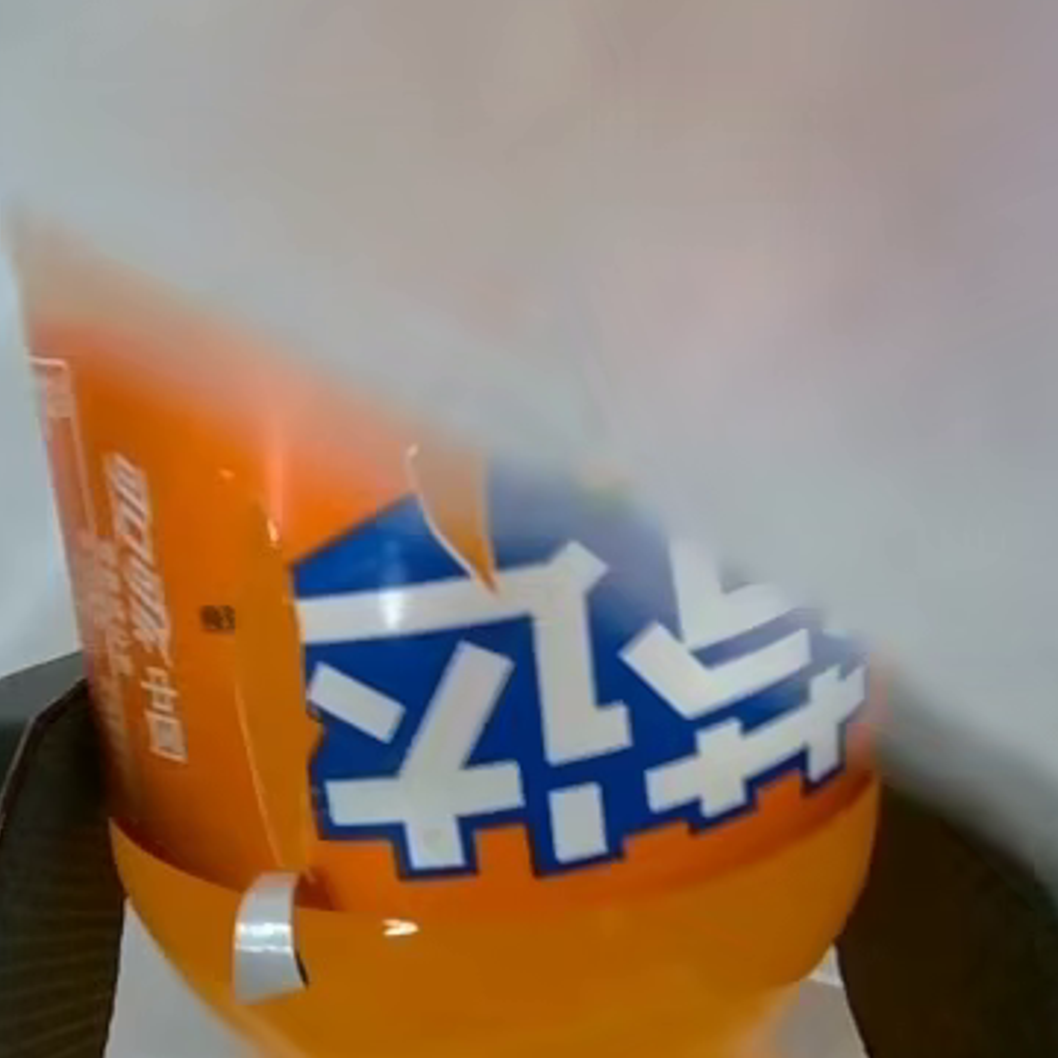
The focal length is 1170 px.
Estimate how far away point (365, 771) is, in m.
0.067
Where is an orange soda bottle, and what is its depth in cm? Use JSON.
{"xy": [548, 759], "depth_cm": 6.6}
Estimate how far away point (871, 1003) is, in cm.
8.6
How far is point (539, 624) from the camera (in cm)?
6.6
